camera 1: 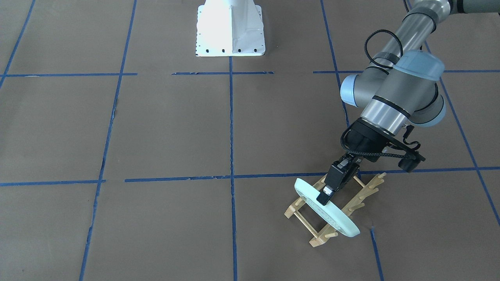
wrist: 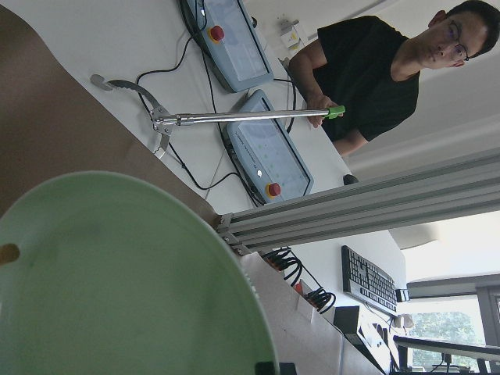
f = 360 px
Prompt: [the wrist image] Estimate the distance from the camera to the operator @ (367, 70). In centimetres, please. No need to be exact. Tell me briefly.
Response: 135 centimeters, roughly.

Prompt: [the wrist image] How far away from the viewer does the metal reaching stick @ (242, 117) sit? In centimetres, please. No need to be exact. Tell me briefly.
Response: 76 centimeters.

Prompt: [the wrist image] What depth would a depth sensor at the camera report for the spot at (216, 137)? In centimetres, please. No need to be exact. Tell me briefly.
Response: Somewhere near 76 centimeters.

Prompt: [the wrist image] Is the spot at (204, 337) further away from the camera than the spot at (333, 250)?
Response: No.

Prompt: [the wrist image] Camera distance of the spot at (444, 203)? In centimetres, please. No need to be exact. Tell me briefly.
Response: It's about 38 centimeters away.

